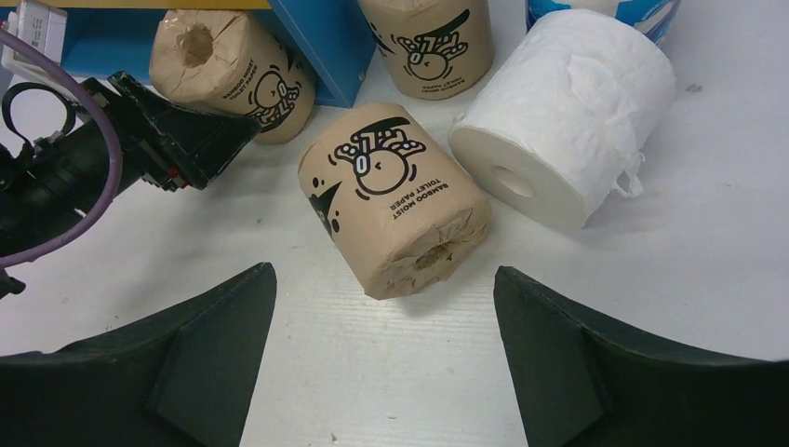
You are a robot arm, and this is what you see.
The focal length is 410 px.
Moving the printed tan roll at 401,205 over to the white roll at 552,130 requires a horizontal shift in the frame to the right.
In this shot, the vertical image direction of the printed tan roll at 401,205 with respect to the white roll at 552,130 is down.
